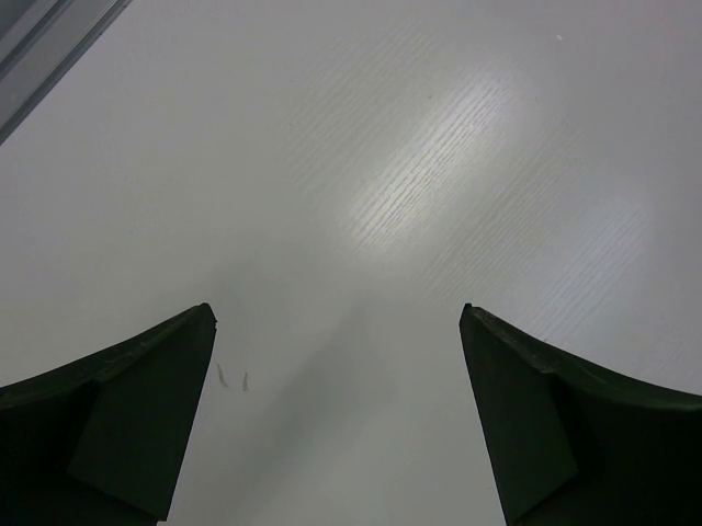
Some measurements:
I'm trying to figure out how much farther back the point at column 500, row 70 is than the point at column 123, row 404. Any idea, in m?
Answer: About 0.214 m
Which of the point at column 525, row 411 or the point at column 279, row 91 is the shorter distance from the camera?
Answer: The point at column 525, row 411
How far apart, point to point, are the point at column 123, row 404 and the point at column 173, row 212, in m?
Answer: About 0.223 m
